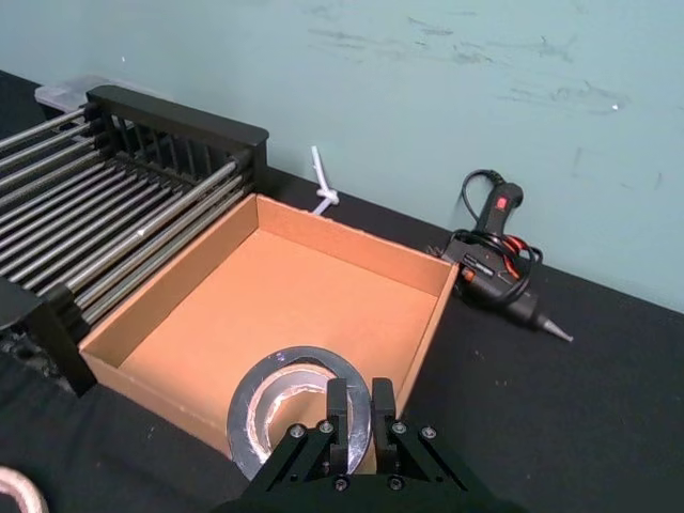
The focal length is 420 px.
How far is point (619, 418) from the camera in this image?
0.966 ft

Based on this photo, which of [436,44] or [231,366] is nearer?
[231,366]

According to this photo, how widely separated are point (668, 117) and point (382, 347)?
0.885 feet

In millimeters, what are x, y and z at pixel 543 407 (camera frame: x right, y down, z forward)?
(142, 103, 297)

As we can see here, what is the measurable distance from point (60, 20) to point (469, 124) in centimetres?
53.4

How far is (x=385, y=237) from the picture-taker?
0.425 m

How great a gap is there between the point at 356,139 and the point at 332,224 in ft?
0.369

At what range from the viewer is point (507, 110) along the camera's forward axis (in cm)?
35.1

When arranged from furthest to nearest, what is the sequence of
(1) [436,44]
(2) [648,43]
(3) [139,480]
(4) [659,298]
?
(4) [659,298] → (1) [436,44] → (2) [648,43] → (3) [139,480]

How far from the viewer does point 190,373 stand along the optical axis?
0.981 ft

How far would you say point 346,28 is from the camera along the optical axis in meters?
0.371

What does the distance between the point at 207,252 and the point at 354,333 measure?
0.141m

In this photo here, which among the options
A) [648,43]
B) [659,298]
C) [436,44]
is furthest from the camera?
[659,298]

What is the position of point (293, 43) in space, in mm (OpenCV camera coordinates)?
(-49, -211, 402)

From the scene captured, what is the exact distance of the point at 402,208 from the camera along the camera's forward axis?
0.458 metres

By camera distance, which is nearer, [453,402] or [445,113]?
[453,402]

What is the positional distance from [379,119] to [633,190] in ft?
0.748

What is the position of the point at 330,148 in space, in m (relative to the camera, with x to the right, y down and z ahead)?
(-0.015, -0.124, 0.453)

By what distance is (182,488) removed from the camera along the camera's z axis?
0.244m

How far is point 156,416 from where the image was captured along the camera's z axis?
275 millimetres

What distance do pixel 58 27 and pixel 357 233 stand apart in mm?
508

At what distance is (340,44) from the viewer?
15.04 inches

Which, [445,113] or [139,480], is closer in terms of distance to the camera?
[139,480]
